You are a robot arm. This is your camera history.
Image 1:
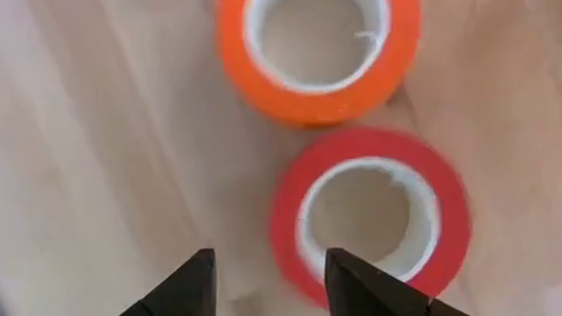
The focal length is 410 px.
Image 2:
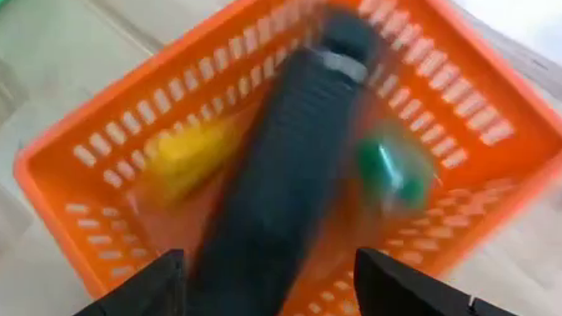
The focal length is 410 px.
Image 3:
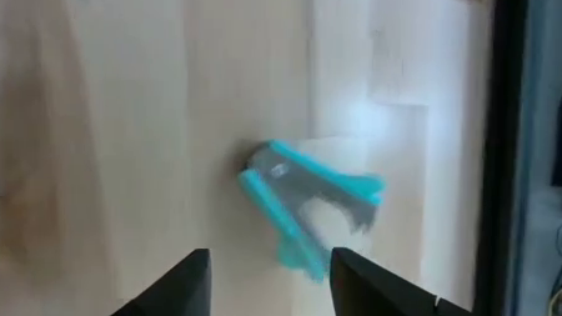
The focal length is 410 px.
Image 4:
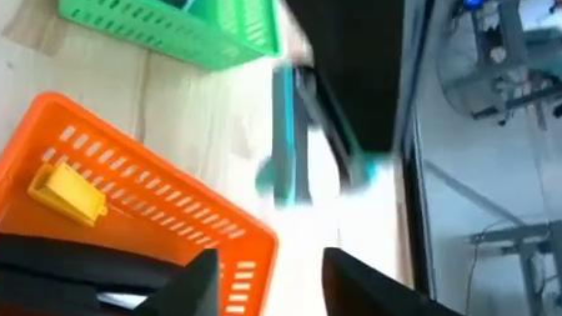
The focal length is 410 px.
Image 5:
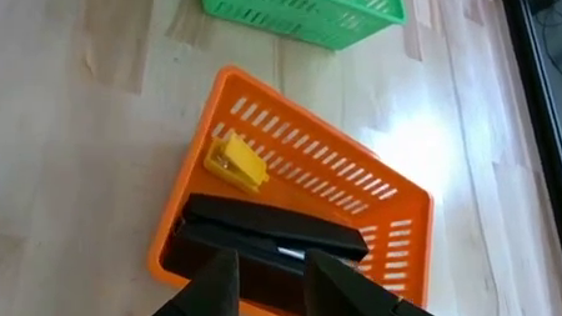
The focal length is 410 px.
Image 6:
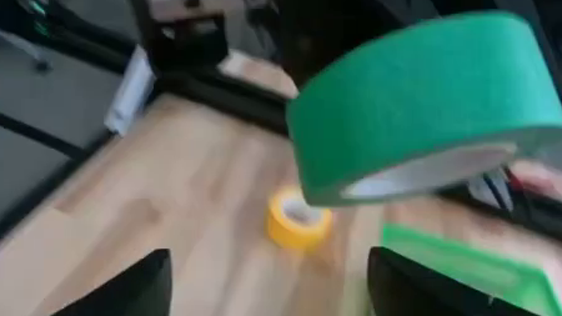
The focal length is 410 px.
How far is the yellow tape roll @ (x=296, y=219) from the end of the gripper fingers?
Roughly 27.6 centimeters.
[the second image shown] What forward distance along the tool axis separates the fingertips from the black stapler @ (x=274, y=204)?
Roughly 4.6 centimeters.
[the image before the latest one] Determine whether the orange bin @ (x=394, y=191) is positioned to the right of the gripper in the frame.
Yep.
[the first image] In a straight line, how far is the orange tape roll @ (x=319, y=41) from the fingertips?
Roughly 8.2 centimeters.
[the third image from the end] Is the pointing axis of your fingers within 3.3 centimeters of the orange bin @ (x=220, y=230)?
Nope.
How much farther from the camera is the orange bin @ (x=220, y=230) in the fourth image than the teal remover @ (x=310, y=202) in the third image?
9.9 centimeters.
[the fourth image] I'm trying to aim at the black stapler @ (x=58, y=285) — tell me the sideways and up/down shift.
Left: 9.3 centimeters, down: 4.3 centimeters.
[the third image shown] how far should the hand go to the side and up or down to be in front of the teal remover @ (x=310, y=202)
Right: 1.4 centimeters, up: 0.2 centimeters.
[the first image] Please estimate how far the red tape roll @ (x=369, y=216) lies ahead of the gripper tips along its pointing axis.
Roughly 4.0 centimeters.
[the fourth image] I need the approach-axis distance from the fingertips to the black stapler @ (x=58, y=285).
Roughly 6.1 centimeters.
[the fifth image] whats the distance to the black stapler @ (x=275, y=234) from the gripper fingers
Roughly 10.4 centimeters.
